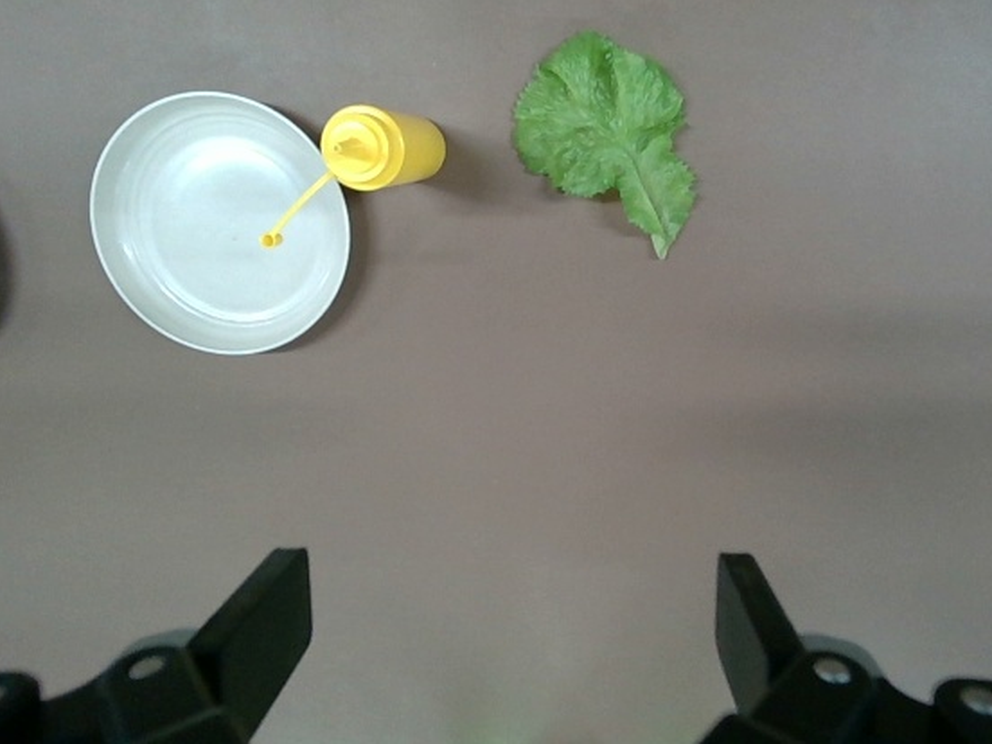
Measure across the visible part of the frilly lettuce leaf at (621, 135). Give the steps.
Real size ≈ 14.4 cm
Edge pixels: (532, 77), (695, 184)
Size in the image = √((695 - 532)² + (184 - 77)²) = 195 px
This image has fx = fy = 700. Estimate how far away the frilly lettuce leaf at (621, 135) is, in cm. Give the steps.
Distance from the camera = focal length × real size / size in the image = 700 × 14.4 / 195 = 51.7 cm
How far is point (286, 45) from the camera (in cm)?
51.6
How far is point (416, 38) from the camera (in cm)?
51.2
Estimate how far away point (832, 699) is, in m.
0.097
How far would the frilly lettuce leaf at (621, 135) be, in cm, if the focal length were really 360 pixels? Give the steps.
Distance from the camera = focal length × real size / size in the image = 360 × 14.4 / 195 = 26.6 cm
